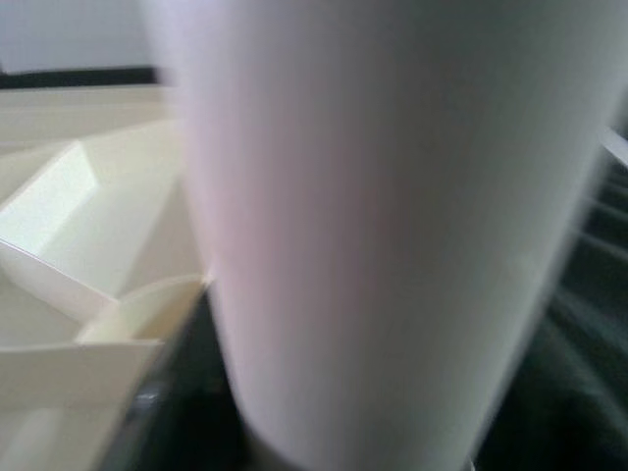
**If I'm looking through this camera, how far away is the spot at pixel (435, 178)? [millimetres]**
Around 45 mm.

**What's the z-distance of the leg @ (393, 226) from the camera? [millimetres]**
Somewhere near 48 mm.

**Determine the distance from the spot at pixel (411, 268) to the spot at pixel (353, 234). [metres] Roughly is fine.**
About 0.01 m, straight-line.

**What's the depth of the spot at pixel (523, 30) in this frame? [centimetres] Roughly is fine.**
Depth: 4 cm.

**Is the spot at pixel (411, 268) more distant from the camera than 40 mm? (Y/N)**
Y

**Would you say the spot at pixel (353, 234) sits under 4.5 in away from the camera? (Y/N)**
Y

